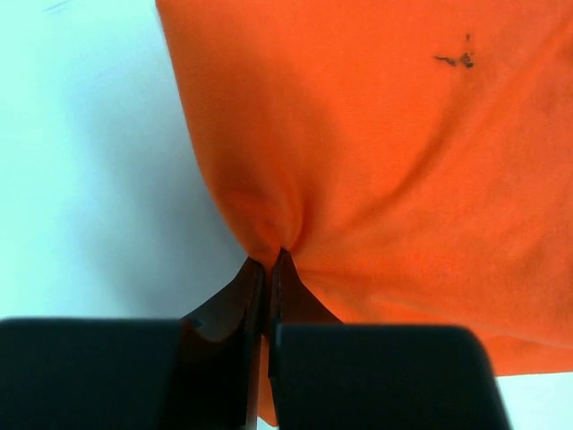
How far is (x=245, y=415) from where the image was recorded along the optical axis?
2.88 inches

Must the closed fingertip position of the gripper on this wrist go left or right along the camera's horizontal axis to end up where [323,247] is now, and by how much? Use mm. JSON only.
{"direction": "right", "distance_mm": 21}

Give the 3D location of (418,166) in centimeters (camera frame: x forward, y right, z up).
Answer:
(14.1, 5.3, 2.2)

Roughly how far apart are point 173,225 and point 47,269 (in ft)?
0.195

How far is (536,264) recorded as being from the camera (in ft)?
0.502

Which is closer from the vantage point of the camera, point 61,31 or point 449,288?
point 61,31

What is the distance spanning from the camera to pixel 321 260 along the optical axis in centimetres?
14.5

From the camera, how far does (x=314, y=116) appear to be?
135 millimetres

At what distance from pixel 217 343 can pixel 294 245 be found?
104 millimetres

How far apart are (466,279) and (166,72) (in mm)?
149

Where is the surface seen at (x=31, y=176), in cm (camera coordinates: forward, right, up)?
(14.0, -10.3, 1.8)

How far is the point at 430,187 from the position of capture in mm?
142

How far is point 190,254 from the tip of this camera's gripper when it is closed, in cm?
3.6

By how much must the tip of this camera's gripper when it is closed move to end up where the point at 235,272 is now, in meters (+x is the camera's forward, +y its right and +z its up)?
(0.007, -0.016, -0.007)

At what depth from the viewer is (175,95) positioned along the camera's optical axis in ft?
0.441

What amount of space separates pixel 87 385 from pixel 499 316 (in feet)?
0.563

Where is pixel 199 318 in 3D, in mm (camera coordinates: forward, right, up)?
(79, -20, -22)

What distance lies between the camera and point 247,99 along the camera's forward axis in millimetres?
131

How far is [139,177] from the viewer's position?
14.3 cm

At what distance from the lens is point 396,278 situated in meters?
0.148

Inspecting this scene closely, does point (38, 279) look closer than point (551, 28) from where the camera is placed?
No

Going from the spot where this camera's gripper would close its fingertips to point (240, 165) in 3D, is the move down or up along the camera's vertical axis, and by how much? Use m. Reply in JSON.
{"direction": "up", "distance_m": 0.038}

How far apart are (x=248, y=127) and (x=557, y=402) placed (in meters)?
0.217
